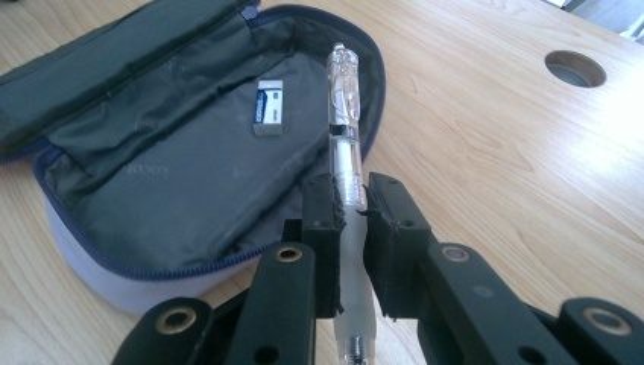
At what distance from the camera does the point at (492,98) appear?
25.8 cm
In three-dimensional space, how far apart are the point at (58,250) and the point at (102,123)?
7.7 cm
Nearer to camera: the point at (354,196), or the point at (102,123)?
the point at (354,196)
